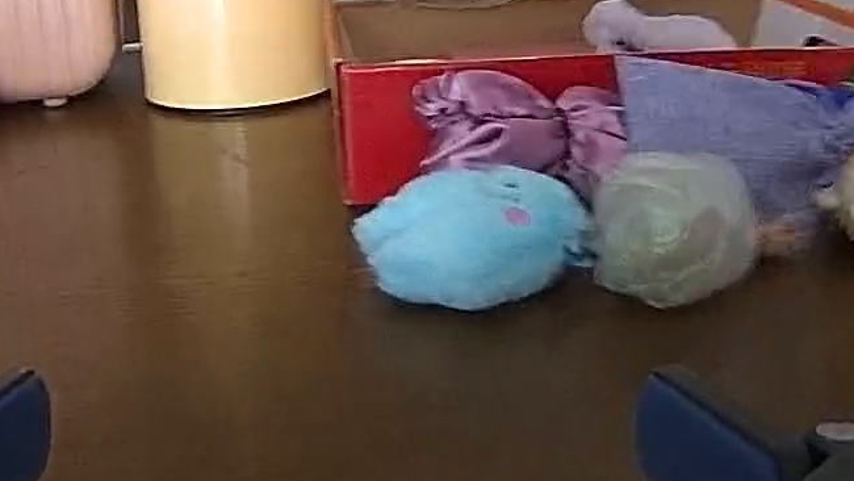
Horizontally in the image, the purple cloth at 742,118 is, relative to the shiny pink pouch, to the right.
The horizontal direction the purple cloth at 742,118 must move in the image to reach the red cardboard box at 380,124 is left.
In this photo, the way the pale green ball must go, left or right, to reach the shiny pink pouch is left.
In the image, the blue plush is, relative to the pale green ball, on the left.
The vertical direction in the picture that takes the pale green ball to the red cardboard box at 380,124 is up.
